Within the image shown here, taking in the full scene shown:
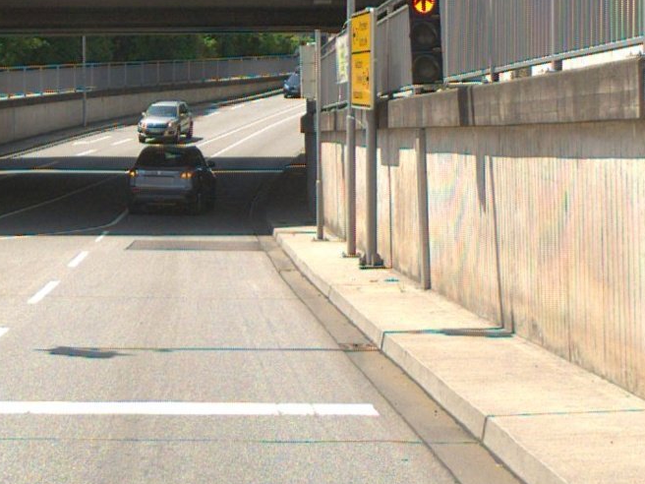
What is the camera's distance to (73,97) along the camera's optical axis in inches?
3041

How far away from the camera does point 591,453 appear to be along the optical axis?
7.90 metres

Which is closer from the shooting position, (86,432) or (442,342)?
(86,432)

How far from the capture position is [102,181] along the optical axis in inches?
1981

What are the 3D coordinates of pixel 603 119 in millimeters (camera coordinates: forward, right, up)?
(10651, 1857, 779)

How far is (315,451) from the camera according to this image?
880 cm

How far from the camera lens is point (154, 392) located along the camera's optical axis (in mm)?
10929

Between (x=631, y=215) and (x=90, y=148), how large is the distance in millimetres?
56924

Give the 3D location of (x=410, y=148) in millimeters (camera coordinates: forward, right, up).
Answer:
(20017, 1094, 1133)

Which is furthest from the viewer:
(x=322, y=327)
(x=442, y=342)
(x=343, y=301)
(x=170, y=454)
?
(x=343, y=301)

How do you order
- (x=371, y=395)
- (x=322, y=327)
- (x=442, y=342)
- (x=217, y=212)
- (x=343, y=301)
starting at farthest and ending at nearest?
1. (x=217, y=212)
2. (x=343, y=301)
3. (x=322, y=327)
4. (x=442, y=342)
5. (x=371, y=395)

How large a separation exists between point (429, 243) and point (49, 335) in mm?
5440

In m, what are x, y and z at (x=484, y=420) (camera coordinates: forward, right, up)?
(9.52, 0.95, -1.00)

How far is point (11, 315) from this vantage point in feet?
53.3

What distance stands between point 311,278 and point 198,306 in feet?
13.6

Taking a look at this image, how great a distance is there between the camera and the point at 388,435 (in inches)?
367

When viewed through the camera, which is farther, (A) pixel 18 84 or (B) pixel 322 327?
(A) pixel 18 84

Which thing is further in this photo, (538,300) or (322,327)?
(322,327)

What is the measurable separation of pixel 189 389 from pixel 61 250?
51.9 feet

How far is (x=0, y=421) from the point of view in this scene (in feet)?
31.5

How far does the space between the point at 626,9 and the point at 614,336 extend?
6.76 feet

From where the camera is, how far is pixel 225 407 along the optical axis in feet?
33.7

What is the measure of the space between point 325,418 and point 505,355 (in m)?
2.35
